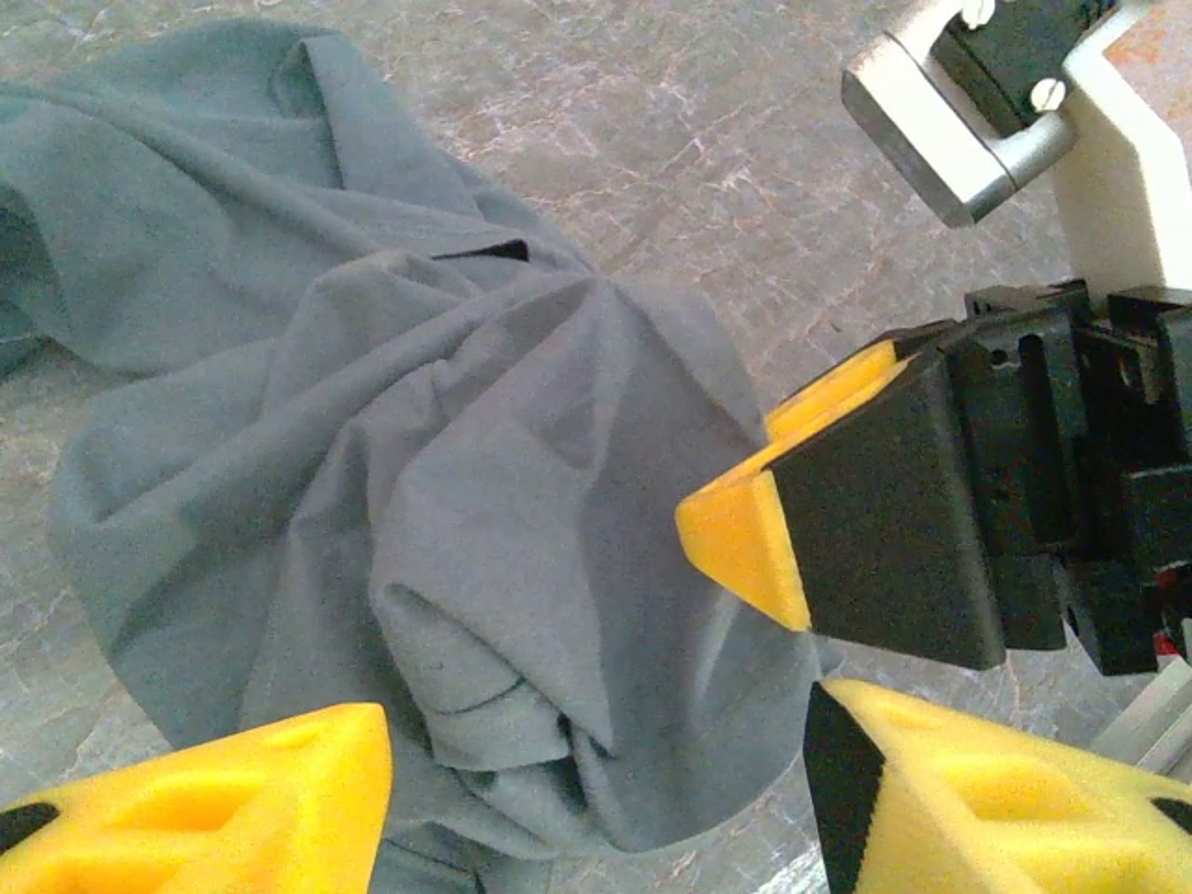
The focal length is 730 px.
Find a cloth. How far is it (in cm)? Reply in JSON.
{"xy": [274, 269], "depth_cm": 25.9}
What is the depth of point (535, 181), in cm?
36.7
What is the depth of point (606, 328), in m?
0.179
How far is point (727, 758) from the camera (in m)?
0.185
